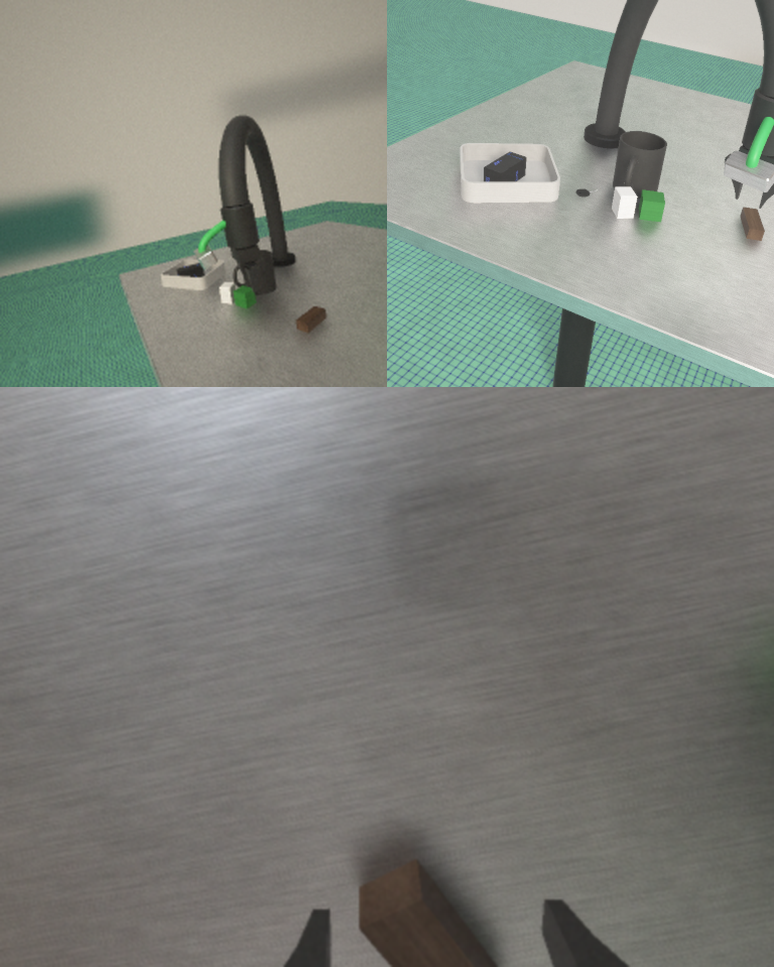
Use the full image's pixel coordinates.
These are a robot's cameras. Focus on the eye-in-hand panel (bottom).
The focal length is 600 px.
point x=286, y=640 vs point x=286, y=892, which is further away point x=286, y=892
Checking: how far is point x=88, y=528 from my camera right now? approx. 16.4 centimetres
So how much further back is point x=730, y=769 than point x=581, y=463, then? approx. 4.6 centimetres
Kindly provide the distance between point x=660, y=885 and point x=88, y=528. approx. 22.9 centimetres
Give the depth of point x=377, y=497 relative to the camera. approx. 16.4 centimetres
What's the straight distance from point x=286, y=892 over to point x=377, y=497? approx. 14.6 centimetres
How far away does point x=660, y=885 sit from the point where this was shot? approx. 23.0 centimetres
